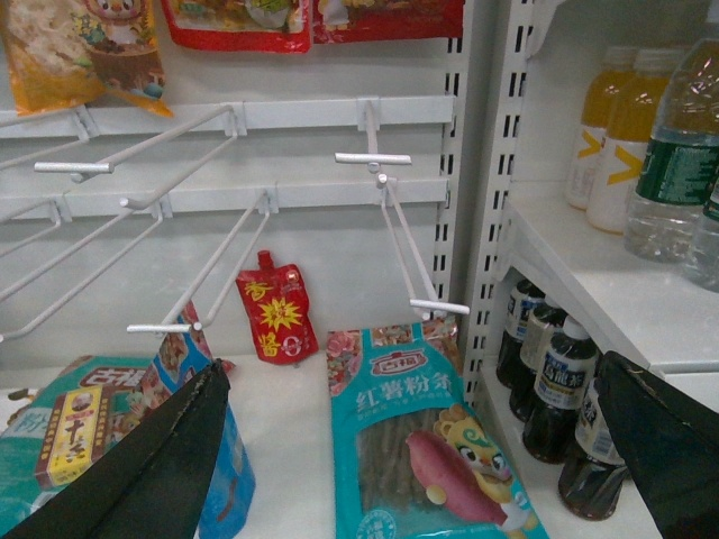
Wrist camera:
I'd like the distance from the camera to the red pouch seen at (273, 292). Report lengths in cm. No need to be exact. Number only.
65
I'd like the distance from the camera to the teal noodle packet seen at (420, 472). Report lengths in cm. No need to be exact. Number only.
46
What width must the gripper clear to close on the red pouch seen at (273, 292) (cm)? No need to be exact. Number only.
9
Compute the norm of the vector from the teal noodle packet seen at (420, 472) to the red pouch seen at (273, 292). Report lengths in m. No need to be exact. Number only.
0.32
